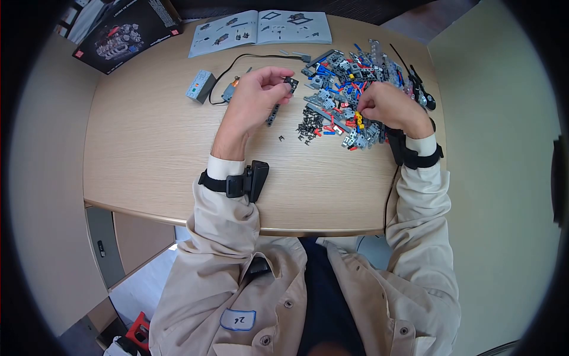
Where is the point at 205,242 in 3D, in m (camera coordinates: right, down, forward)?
(-0.131, 0.094, 0.252)

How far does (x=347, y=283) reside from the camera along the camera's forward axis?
0.252 m

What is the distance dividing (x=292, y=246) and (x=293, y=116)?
0.284m

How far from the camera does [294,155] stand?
34.8 cm

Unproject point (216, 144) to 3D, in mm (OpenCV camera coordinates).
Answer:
(-100, -51, 234)

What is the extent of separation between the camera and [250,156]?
347 millimetres

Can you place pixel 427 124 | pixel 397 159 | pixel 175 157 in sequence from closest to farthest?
pixel 427 124
pixel 397 159
pixel 175 157

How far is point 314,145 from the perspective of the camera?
0.346m

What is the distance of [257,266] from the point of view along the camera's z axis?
303 mm

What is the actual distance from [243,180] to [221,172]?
3.8cm

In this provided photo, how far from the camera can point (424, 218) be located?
10.34 inches

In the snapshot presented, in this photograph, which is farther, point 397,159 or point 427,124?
point 397,159

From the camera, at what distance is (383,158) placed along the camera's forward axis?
13.89 inches

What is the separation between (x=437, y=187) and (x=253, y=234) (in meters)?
0.355

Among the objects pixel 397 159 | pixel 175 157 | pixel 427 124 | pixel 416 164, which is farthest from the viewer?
pixel 175 157

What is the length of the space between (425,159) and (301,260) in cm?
28.6

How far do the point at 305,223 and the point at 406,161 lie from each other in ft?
0.746

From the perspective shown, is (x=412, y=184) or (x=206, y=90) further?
(x=206, y=90)

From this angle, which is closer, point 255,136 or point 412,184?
point 412,184

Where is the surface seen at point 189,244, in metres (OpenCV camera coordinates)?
(-0.184, 0.116, 0.287)

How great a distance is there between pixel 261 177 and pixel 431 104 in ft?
1.540

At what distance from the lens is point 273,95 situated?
234 mm

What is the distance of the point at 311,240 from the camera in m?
0.507
